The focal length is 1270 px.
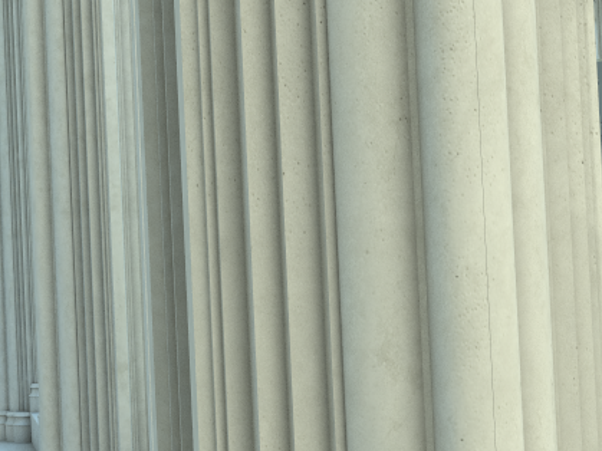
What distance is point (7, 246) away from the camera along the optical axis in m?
10.0

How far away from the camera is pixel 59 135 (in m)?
5.58

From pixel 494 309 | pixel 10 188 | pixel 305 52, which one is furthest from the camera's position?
pixel 10 188

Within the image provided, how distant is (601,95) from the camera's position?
26036 millimetres

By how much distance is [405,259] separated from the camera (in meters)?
1.80

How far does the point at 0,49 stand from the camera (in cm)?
1004

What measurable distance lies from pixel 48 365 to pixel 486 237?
4.15 metres

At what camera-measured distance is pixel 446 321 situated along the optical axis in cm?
175

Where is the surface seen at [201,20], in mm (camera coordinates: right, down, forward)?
(-148, -308, 1928)

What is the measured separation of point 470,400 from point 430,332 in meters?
0.12

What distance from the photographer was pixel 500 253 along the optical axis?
1.75 m

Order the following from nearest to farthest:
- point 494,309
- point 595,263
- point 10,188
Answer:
point 494,309, point 595,263, point 10,188

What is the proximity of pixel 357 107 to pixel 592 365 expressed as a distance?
0.59 meters

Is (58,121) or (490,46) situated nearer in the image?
(490,46)

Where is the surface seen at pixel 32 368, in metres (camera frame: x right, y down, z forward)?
(-2.04, 1.09, 9.91)

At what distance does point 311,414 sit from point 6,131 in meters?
8.53

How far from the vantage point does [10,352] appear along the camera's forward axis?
32.8 ft

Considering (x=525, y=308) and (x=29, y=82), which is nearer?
(x=525, y=308)

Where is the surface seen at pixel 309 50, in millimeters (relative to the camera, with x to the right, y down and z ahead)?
(13, -257, 1880)

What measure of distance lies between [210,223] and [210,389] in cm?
25

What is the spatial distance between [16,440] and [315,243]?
845 centimetres

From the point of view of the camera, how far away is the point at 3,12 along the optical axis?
10040 mm

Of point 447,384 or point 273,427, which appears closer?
point 447,384
